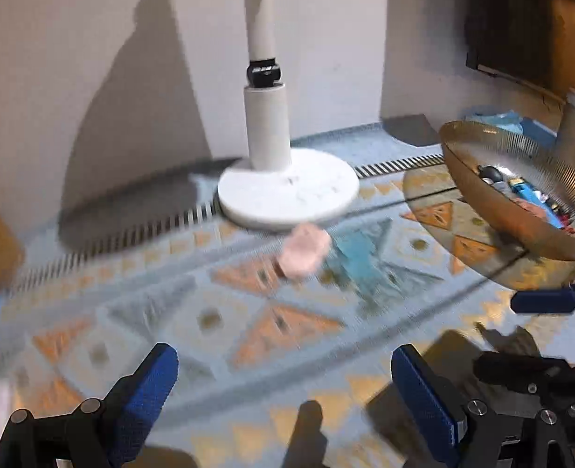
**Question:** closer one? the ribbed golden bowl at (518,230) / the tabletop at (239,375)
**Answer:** The tabletop, by the look of it.

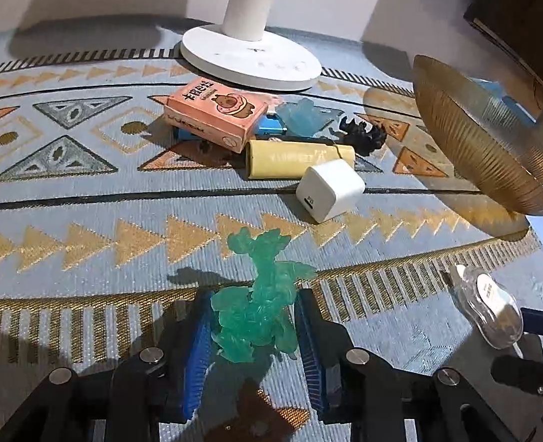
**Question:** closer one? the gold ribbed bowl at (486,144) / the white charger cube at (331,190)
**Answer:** The white charger cube, by the look of it.

